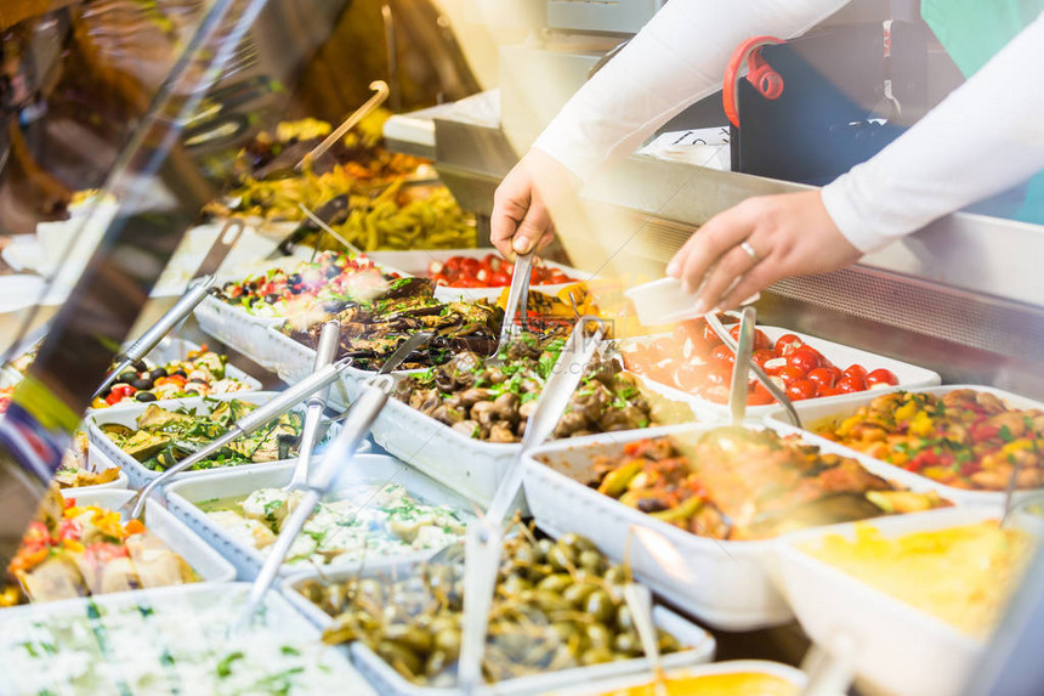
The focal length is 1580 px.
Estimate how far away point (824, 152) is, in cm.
149.5
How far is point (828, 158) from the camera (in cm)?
149.6
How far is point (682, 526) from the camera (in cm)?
113.2
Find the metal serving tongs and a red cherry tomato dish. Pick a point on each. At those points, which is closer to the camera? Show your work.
Metal serving tongs: at (509, 491), depth ≈ 127.6 cm
Red cherry tomato dish: at (716, 363), depth ≈ 144.6 cm
Comparison: 127.6 < 144.6
Closer to the camera: metal serving tongs
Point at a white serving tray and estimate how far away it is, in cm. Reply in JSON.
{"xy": [680, 550], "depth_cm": 111.1}
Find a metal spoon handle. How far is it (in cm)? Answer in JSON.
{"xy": [319, 485], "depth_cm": 124.6}
